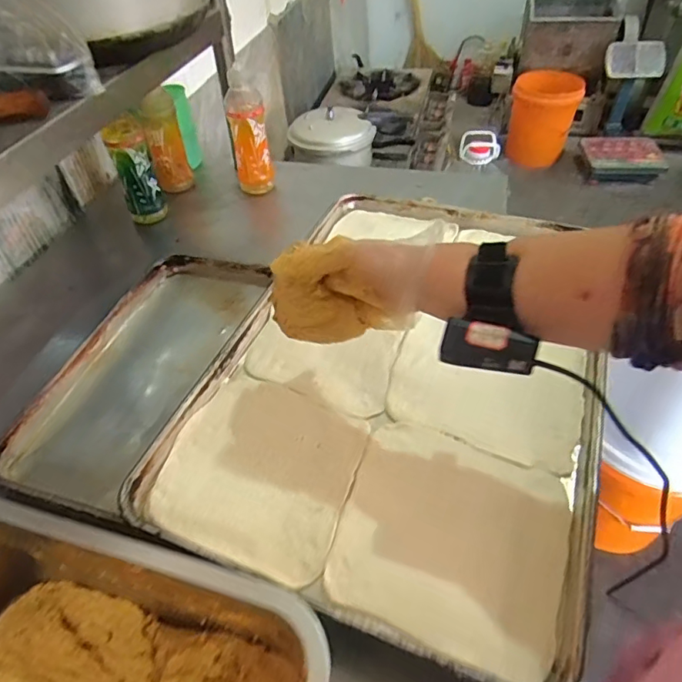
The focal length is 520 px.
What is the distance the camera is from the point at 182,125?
1.077 m

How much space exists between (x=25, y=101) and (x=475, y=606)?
0.660 m

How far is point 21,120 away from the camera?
543mm

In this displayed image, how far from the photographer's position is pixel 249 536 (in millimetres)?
460

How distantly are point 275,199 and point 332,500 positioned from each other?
0.708 meters

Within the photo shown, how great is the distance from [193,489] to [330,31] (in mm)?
2383

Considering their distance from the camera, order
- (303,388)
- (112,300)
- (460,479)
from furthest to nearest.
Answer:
(112,300) → (303,388) → (460,479)

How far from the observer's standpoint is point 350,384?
0.592m

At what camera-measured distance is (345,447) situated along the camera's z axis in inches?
20.81

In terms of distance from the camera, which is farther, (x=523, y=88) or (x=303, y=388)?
(x=523, y=88)

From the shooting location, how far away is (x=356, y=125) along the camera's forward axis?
1630 millimetres

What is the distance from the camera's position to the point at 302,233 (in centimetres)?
107.2

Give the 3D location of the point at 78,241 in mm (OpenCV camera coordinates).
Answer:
(-508, -192, 975)

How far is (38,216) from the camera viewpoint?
923 mm

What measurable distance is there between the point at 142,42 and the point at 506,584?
73.8cm

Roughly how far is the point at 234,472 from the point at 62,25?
0.537 meters

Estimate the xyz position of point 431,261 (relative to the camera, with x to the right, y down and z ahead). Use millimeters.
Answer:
(73, -64, 418)

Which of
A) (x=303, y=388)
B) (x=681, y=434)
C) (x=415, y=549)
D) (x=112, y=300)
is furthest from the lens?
(x=681, y=434)

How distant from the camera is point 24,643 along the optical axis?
1.388 ft

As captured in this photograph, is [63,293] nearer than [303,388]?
No

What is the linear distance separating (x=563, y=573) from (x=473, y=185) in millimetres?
878

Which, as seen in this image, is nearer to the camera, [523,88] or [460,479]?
[460,479]

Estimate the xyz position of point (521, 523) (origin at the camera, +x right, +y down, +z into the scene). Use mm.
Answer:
(162, 165, 472)
